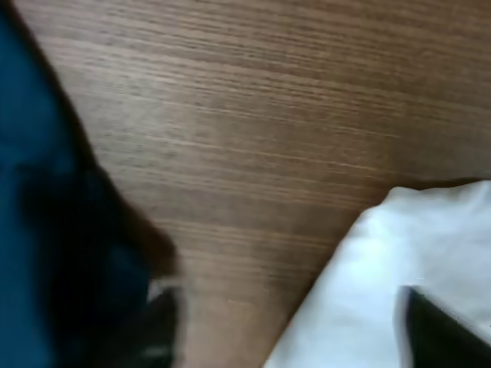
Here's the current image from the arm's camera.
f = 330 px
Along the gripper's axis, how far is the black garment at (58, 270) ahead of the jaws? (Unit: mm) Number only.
32

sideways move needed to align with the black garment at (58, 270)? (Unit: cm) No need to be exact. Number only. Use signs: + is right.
-9

